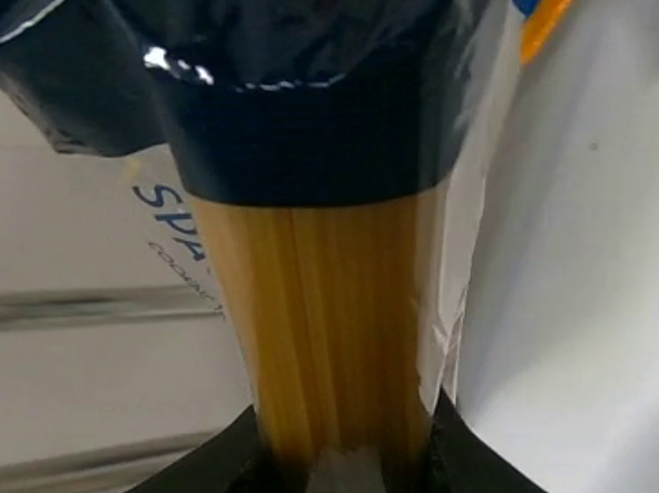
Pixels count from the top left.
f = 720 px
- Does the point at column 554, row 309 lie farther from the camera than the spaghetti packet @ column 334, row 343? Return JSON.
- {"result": true}
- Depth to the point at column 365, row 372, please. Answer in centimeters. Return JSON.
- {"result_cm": 8.5}
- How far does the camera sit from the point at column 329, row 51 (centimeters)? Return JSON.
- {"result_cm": 6.3}
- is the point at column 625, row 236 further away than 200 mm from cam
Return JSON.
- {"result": true}
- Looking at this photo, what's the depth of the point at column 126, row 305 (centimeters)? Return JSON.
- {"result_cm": 55.4}
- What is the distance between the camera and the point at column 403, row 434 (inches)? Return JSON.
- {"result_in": 3.7}
